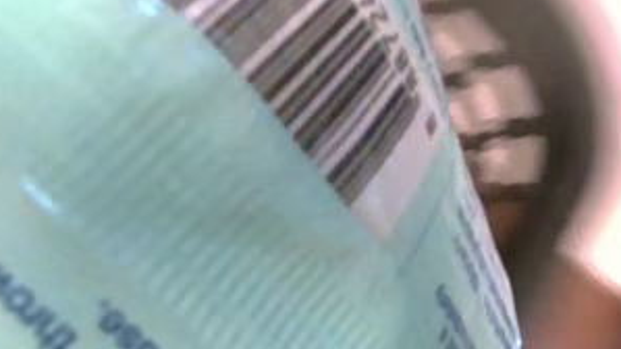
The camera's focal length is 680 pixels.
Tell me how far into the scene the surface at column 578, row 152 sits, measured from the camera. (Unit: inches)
About 11.9 inches from the camera.

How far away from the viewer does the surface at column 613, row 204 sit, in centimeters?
Estimated at 57.4 centimeters.

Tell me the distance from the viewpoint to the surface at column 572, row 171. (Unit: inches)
12.0 inches from the camera.

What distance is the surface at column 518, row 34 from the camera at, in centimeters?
Roughly 30.5 centimeters.

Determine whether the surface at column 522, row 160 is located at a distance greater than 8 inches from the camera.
Yes

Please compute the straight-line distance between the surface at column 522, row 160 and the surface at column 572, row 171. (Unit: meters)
Just about 0.030 meters.

